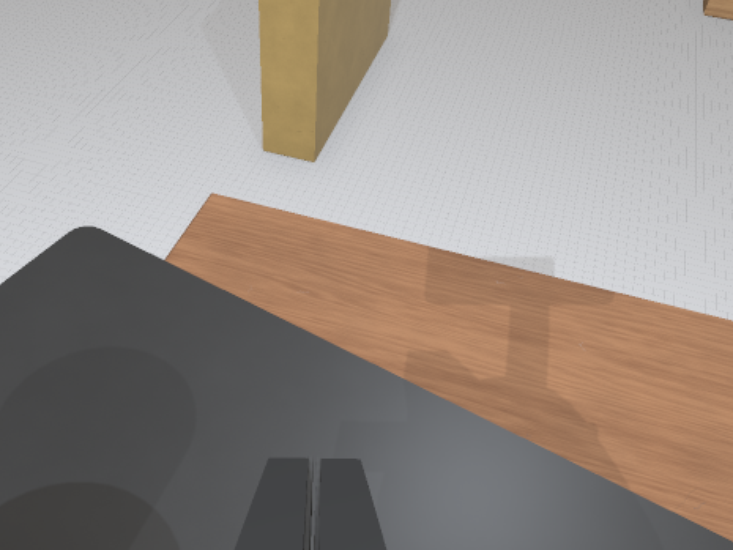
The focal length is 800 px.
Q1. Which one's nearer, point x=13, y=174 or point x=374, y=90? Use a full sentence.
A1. Between point x=13, y=174 and point x=374, y=90, the lens is nearest to point x=13, y=174.

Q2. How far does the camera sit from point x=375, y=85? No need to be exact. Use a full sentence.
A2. The z-distance from the camera to point x=375, y=85 is 1.7 meters.

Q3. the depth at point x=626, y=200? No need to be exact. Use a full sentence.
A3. In this image, the depth of point x=626, y=200 is roughly 1.5 meters.

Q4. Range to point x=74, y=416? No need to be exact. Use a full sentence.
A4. Relative to the camera, point x=74, y=416 sits at a depth of 0.3 meters.

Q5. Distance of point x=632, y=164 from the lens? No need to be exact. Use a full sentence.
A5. Point x=632, y=164 appears at a camera distance of 1.5 meters.

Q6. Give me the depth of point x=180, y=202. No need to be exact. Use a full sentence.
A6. From the viewpoint of this photo, point x=180, y=202 is 1.4 meters away.

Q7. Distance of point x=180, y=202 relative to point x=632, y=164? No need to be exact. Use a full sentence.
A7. The real-world distance between point x=632, y=164 and point x=180, y=202 is approximately 0.8 meters.

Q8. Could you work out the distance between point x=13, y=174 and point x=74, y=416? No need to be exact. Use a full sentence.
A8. The segment joining point x=13, y=174 and point x=74, y=416 has a length of 1.2 meters.

